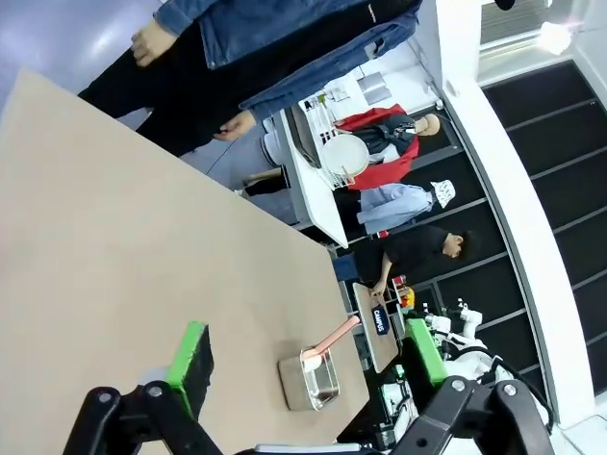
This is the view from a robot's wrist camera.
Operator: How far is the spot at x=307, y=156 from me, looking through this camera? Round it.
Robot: about 63 in
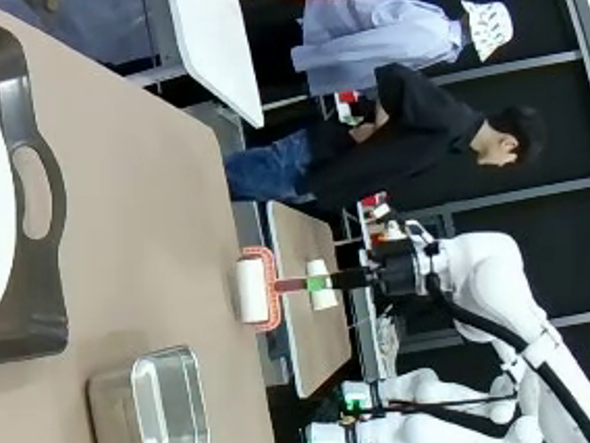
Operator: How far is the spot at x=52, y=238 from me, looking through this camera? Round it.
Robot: about 25 in
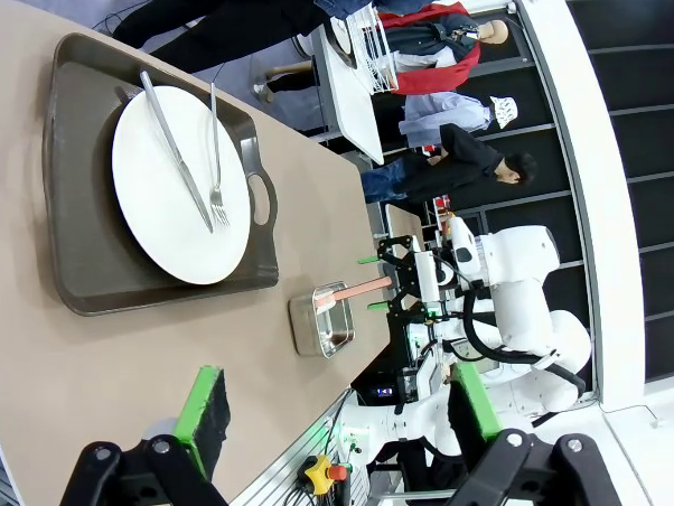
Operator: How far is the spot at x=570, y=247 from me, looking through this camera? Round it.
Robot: about 136 in
